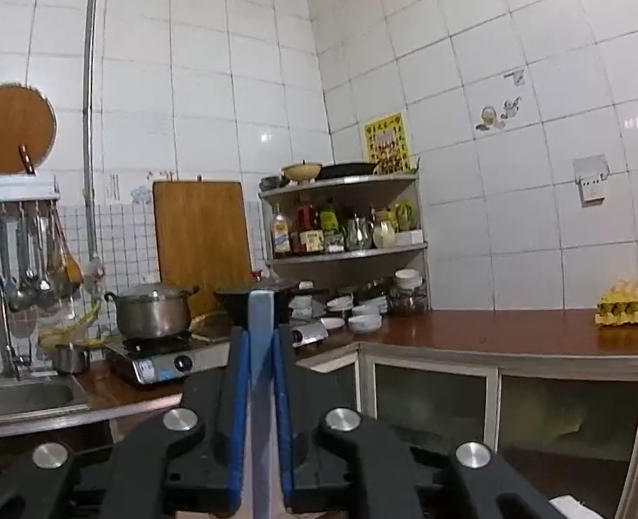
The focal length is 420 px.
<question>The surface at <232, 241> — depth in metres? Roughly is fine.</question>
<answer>1.9 meters.</answer>
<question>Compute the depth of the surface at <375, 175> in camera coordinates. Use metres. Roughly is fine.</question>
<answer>1.9 meters.</answer>
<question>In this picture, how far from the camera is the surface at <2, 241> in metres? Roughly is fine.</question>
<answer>1.2 meters.</answer>
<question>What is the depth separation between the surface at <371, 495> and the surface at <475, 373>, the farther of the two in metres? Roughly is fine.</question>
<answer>1.1 meters.</answer>
